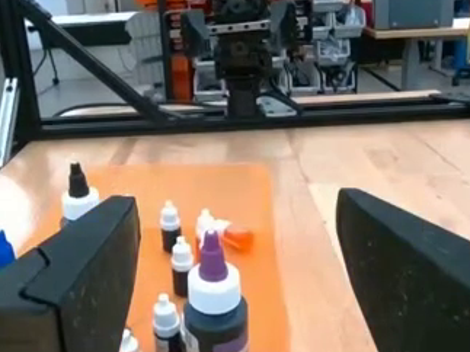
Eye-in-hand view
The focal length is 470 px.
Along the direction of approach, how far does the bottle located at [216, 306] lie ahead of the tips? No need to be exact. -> 9 cm.
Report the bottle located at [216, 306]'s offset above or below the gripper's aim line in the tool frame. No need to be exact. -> 11 cm down.
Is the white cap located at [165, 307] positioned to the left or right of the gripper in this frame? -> Left.
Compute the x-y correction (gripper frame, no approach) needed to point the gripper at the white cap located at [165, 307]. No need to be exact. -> 3 cm to the left / 16 cm down.
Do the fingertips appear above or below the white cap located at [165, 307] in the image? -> Above.
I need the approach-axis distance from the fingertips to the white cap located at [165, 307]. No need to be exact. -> 15 cm.
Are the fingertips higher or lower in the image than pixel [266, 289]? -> Higher.
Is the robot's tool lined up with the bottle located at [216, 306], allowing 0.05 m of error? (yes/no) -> No.
